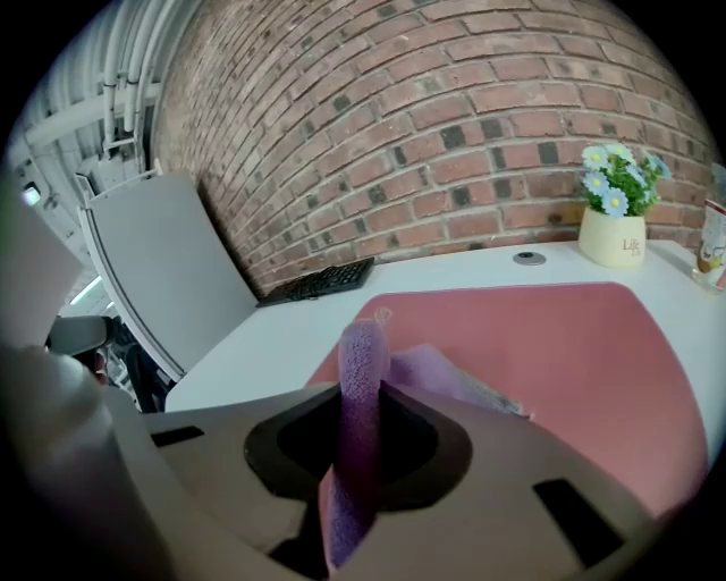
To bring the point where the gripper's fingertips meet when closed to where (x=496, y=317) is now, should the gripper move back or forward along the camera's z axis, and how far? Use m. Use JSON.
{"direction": "forward", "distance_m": 0.057}

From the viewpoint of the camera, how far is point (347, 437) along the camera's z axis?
0.081 meters

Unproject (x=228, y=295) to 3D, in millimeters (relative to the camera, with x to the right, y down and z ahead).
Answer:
(-642, -3, 695)

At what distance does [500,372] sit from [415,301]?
15.1cm

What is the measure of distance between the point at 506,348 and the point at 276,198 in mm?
659

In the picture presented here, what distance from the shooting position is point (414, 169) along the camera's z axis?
0.976 ft

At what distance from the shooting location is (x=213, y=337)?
2.021 ft

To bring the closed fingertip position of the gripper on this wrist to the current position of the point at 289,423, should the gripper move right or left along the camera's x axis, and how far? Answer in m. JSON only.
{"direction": "left", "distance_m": 0.021}

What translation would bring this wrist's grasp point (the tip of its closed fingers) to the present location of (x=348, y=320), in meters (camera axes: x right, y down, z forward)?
(-0.017, -0.012, 0.175)

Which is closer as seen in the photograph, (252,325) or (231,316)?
(252,325)

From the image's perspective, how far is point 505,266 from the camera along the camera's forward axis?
0.233 meters

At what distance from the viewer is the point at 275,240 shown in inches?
23.55

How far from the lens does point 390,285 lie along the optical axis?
0.328 meters

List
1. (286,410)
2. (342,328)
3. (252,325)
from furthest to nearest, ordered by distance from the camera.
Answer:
(252,325) → (342,328) → (286,410)

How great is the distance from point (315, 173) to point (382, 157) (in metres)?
0.185

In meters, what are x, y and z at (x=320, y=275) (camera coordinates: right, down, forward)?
(-0.122, -0.060, 0.480)

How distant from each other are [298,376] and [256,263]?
2.430 ft

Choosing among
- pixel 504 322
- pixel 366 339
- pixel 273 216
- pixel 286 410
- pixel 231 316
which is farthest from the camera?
pixel 231 316

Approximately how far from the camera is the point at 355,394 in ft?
0.288

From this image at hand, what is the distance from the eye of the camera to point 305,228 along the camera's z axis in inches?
19.94

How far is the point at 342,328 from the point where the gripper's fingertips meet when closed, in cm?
16.4

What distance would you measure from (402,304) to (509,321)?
14.6 centimetres

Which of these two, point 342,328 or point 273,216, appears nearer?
point 342,328

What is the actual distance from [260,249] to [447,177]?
28.82 inches

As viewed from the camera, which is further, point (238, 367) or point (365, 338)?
point (238, 367)

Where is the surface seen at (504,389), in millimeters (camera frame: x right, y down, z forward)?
(111, 73, 102)

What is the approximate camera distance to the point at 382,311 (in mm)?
260
